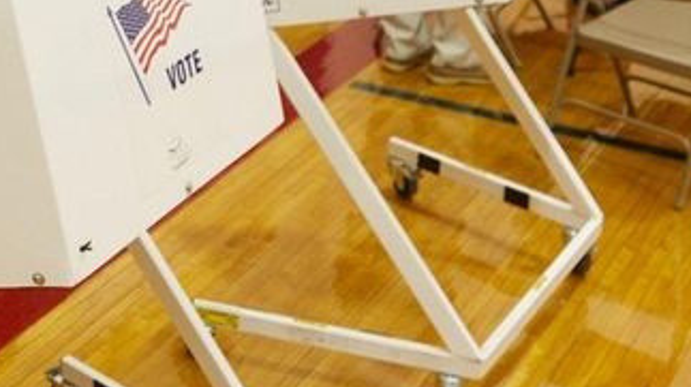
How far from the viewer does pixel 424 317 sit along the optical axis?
363cm

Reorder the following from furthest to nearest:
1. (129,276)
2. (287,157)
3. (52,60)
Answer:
(287,157), (129,276), (52,60)

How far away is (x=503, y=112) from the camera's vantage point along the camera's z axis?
4.74 metres

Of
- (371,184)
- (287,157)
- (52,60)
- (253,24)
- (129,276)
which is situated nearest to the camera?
(52,60)

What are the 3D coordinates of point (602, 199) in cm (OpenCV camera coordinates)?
(72, 2, 425)

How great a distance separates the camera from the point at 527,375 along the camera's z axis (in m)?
3.43

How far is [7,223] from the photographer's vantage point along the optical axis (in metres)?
2.00

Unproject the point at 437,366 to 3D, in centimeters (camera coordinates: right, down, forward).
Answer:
(20, 37, 325)

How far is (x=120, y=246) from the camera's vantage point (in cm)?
212

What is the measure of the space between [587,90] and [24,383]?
2.39 meters

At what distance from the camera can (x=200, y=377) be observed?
11.0 feet

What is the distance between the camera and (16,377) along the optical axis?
10.8 feet

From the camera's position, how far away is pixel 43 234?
1982 millimetres

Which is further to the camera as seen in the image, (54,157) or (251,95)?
(251,95)

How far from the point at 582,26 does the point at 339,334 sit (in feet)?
5.06

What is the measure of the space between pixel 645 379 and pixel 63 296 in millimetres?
1371

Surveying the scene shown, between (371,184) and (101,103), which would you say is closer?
(101,103)

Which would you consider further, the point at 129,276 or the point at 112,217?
the point at 129,276

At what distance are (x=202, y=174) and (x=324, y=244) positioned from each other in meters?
1.65

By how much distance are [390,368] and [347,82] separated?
1687 millimetres

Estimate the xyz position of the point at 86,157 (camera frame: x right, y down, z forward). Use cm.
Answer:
(-35, -5, 201)

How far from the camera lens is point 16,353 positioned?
3.36 m

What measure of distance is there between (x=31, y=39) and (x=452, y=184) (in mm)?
2510
